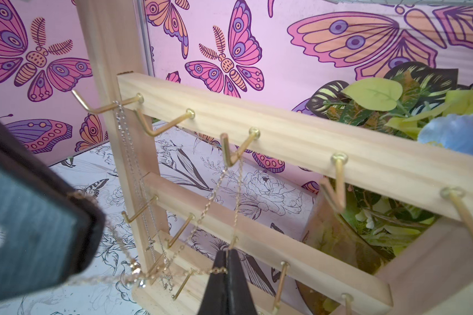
how far to strafe and how far to raise or lower to aim at the jewelry display stand at [281, 143]
2.6 cm right and 5.2 cm up.
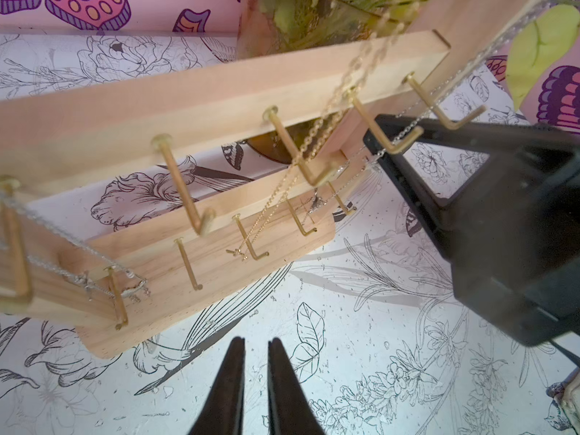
how far to strafe and how far to raise or lower to aim at the stand at [148, 101]
3.1 cm left and 8.3 cm up.
